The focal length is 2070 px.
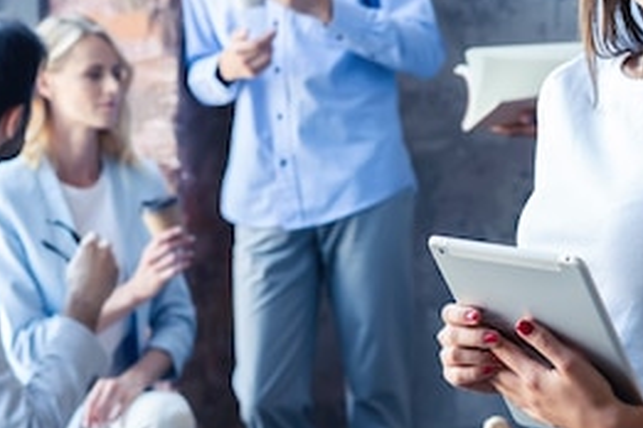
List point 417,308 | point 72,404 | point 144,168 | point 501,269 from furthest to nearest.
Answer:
1. point 417,308
2. point 144,168
3. point 72,404
4. point 501,269

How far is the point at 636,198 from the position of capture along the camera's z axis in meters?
1.98

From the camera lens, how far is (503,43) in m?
5.18

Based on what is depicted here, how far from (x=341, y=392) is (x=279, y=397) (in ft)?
2.44

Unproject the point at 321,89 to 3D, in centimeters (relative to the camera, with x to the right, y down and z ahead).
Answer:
(0, -28, 462)

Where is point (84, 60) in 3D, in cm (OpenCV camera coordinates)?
(-46, -30, 410)

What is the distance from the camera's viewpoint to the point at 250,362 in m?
4.63

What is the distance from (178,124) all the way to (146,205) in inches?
31.4

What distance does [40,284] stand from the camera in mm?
4035

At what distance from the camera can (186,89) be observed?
4.77m

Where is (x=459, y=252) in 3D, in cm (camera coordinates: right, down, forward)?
(13, 4, 193)

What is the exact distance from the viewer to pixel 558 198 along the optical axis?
210 centimetres

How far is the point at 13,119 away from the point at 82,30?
21.0 inches

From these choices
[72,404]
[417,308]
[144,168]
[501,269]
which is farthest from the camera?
[417,308]

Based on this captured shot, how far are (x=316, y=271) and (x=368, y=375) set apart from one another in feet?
0.88

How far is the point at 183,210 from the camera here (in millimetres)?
4775

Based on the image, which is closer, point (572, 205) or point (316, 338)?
point (572, 205)

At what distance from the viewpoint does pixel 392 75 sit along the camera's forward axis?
4.70 metres

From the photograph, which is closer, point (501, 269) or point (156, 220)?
point (501, 269)

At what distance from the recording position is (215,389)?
4.95 m

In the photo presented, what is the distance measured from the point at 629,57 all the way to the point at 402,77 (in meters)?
3.08

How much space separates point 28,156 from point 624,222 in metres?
2.31

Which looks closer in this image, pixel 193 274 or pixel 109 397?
pixel 109 397
